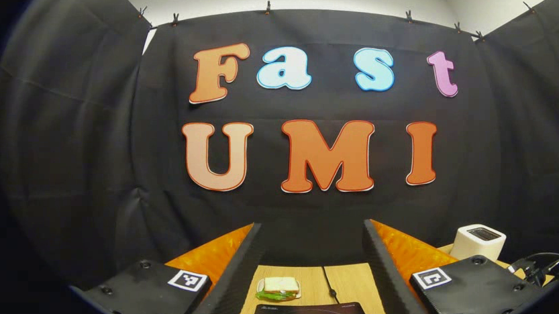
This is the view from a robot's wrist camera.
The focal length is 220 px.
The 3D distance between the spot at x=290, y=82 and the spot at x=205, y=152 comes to four hundred sixty-three millimetres.
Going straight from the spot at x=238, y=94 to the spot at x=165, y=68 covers four hundred forty-four millimetres.
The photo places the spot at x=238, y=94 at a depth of eight hundred eight millimetres.
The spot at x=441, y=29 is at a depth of seven hundred thirty millimetres.
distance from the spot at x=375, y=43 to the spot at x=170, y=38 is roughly one thousand forty-eight millimetres
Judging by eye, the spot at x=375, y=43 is seven hundred sixty-five millimetres from the camera.
